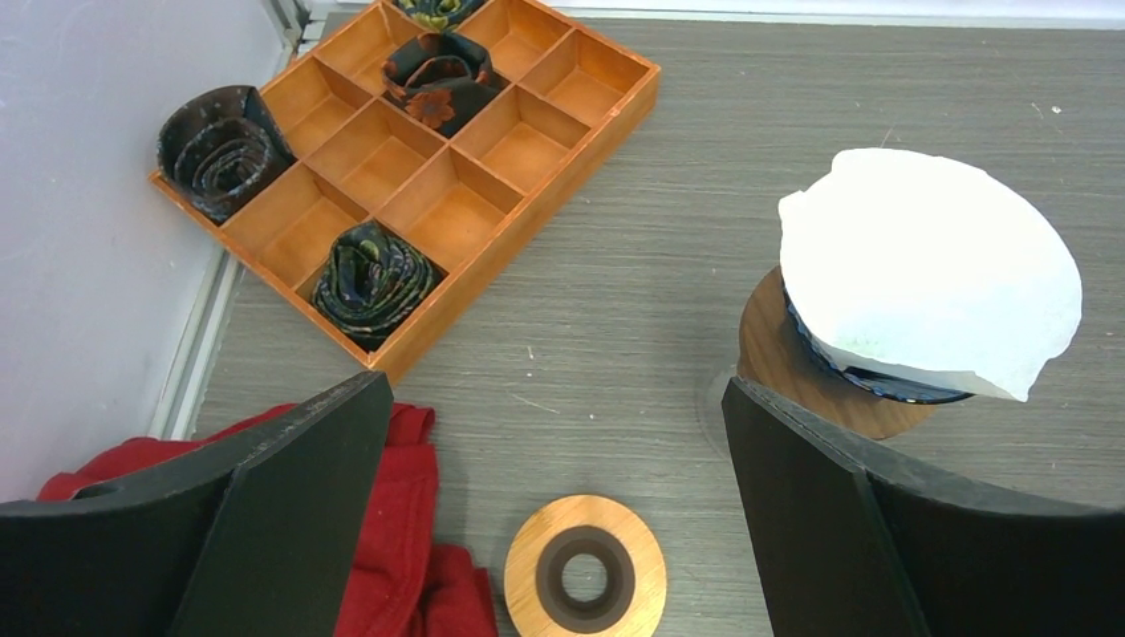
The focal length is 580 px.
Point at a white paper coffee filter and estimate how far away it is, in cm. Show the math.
Position in the image: (931, 271)
Opposite edges: (781, 241), (1081, 299)
Size in pixels = √((1081 - 781)² + (299 - 241)²) = 306 px
True size ≈ 10.9 cm
Depth = focal length × true size / size in pixels = 580 × 10.9 / 306 = 20.7 cm
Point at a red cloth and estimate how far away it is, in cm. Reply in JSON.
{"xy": [419, 591], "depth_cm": 33.2}
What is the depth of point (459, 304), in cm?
43.8
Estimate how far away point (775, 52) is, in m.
0.557
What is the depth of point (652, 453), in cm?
40.4
